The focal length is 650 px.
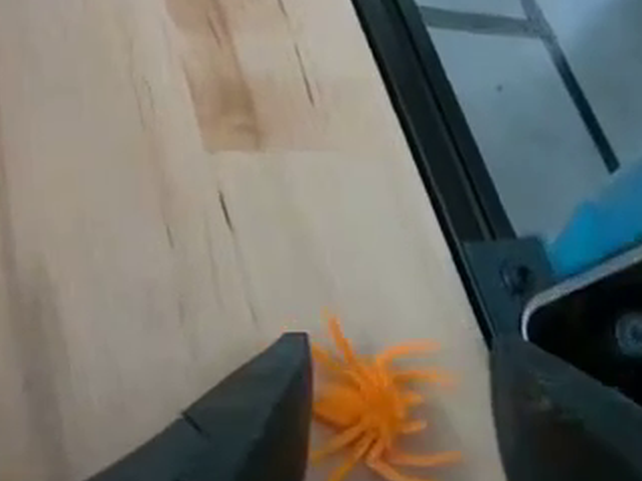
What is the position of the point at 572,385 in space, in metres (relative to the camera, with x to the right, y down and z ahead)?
(0.033, 0.019, 0.082)

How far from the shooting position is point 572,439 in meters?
0.072

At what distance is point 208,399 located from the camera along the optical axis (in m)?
0.078

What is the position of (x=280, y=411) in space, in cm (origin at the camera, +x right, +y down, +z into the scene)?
(-0.5, 2.0, 7.8)

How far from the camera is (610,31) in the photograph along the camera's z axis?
6.224 feet

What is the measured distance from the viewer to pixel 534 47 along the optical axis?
5.501 ft

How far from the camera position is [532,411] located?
0.083 metres

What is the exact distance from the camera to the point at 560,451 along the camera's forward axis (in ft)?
0.245

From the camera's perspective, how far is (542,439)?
0.260ft

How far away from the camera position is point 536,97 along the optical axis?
5.256 feet

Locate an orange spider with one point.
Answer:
(375, 415)

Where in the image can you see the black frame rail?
(415, 111)
